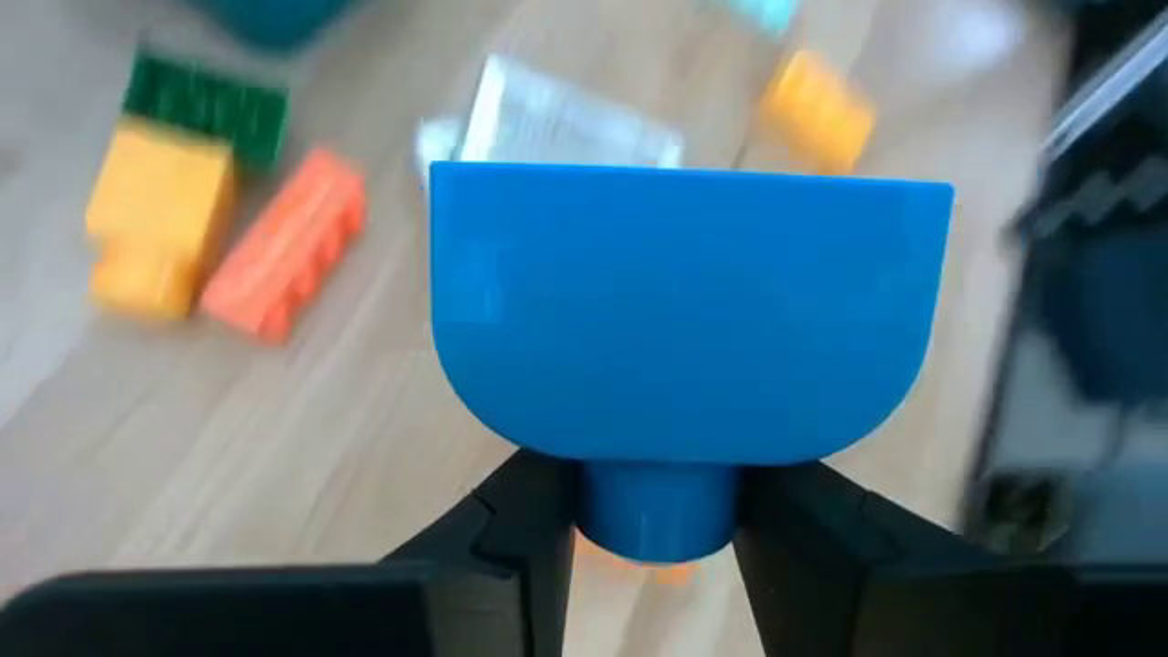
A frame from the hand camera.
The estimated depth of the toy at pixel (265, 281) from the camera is 19.1 cm.
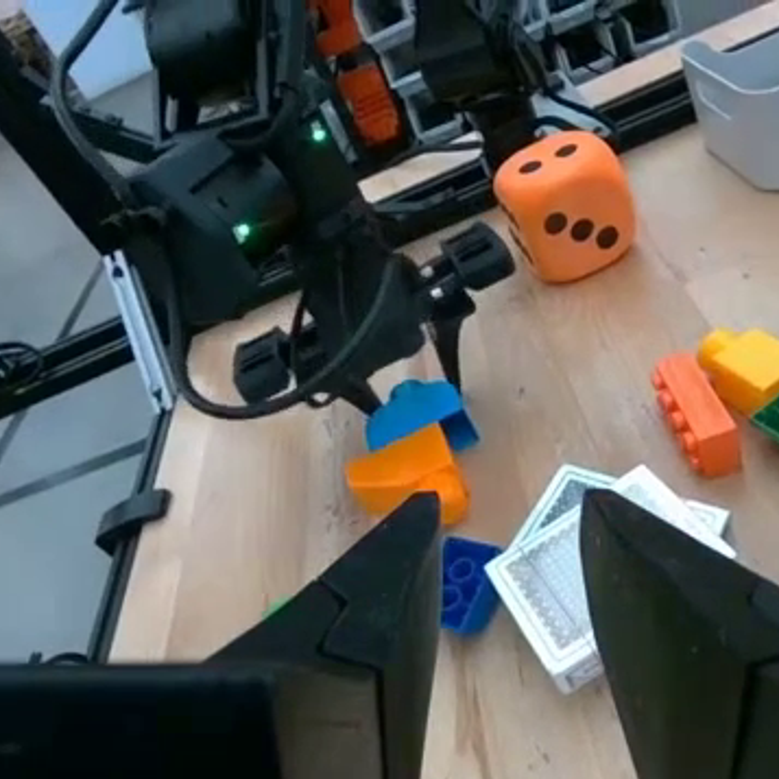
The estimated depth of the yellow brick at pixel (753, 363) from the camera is 36.1 cm.
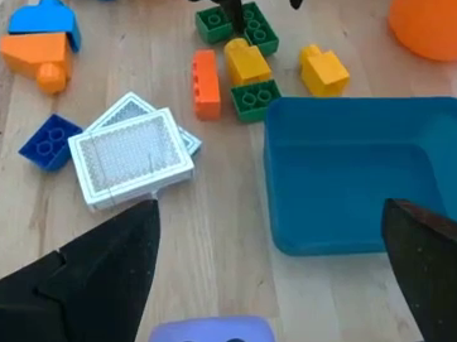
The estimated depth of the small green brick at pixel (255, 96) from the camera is 41.1 cm.
